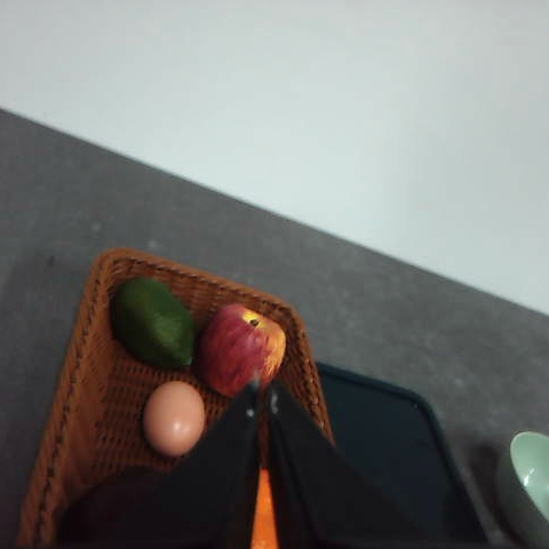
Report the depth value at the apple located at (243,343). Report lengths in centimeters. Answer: approx. 40.5 cm
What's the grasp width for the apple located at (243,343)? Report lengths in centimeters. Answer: approx. 6.8 cm
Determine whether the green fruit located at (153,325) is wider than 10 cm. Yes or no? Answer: no
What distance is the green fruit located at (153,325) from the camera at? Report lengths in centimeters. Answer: approx. 40.4 cm
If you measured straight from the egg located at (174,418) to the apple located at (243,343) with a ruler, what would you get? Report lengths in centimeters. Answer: approx. 8.0 cm
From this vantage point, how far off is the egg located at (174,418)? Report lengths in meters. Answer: approx. 0.354 m
